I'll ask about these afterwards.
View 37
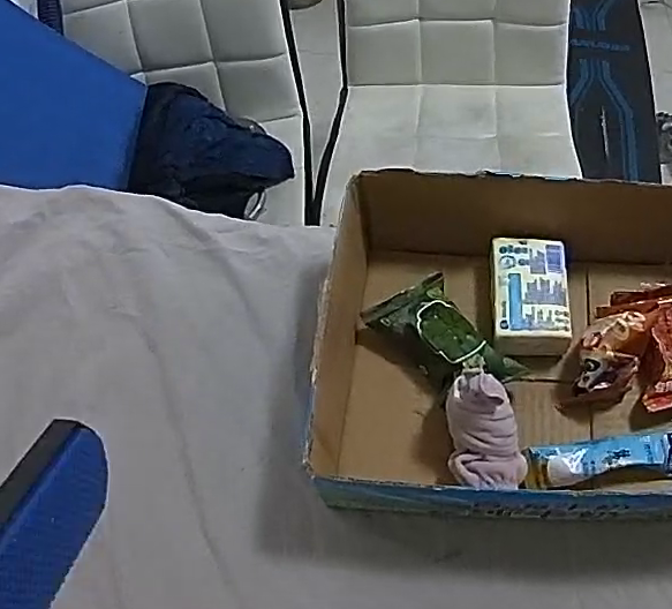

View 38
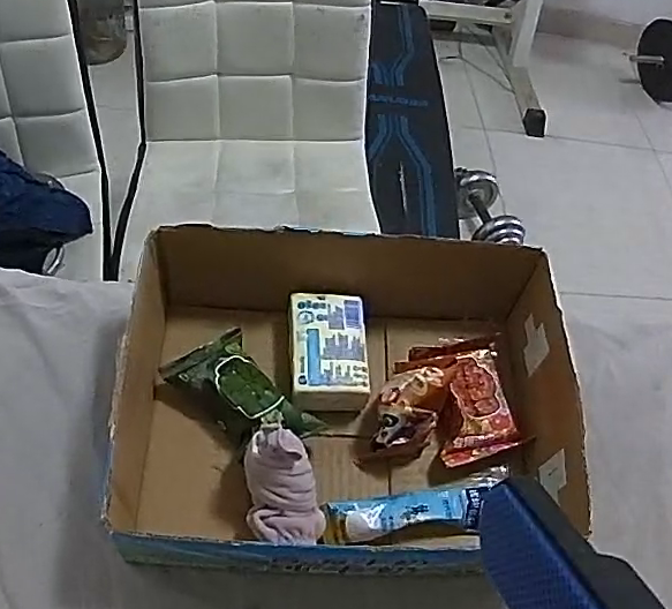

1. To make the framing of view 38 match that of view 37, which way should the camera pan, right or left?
Left.
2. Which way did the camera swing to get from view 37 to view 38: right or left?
Right.
